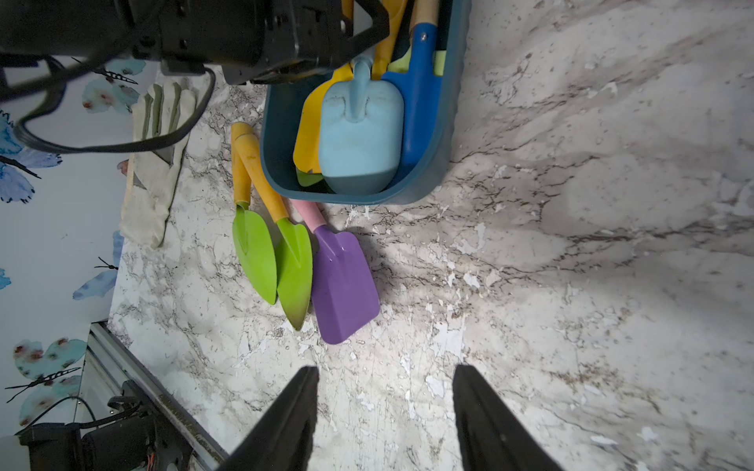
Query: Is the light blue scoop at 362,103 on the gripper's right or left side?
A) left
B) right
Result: A
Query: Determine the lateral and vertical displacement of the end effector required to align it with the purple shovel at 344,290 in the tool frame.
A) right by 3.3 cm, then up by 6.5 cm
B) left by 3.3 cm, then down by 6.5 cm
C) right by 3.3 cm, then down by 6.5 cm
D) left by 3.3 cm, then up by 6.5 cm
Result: B
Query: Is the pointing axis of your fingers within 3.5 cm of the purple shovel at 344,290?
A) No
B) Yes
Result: A
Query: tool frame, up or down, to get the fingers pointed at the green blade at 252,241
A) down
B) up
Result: A
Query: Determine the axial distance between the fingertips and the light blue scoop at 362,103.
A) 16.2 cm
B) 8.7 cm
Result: A
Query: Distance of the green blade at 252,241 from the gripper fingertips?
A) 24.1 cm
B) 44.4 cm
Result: A
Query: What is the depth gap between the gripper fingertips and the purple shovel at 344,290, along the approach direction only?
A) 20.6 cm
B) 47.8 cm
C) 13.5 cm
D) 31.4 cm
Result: C
